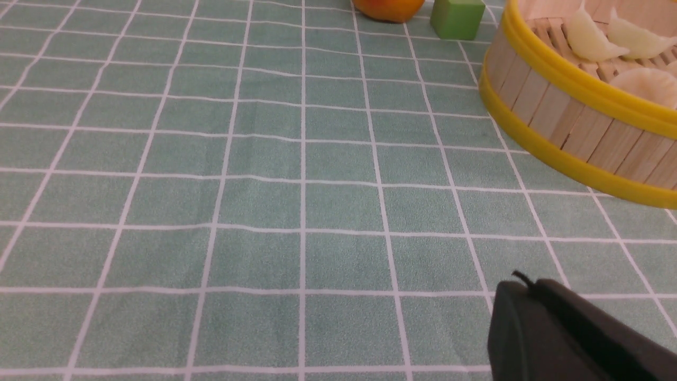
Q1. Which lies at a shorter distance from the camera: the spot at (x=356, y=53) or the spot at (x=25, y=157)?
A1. the spot at (x=25, y=157)

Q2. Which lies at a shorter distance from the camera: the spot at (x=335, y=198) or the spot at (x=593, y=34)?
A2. the spot at (x=335, y=198)

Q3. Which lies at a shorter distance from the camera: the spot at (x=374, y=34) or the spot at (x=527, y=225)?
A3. the spot at (x=527, y=225)

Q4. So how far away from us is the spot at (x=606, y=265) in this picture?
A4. 27.2 cm

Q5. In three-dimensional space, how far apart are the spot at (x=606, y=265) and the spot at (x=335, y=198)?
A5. 15.9 cm

